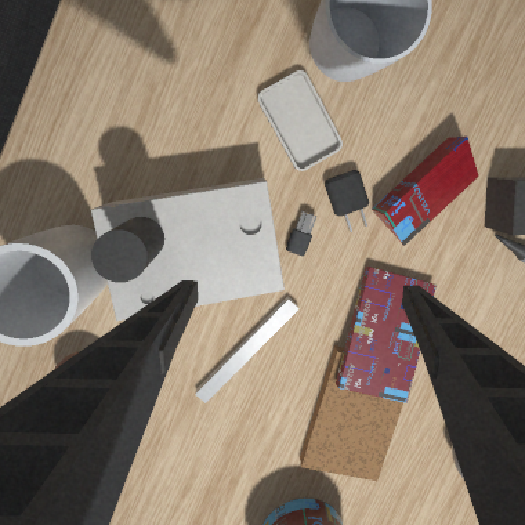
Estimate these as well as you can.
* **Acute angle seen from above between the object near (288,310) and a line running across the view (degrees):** 46
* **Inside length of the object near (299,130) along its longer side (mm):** 62
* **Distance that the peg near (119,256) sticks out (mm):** 53
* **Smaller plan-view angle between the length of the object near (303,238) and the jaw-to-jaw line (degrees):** 71
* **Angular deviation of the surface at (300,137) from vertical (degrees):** 90
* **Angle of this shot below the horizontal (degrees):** 76
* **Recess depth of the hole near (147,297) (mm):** 4
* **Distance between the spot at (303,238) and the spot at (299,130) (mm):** 82
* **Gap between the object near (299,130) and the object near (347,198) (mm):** 15
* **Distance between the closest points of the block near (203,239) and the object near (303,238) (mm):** 8
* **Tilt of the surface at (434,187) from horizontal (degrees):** 38
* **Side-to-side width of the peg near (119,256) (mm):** 29
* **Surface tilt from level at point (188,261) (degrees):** 0
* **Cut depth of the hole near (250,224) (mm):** 5
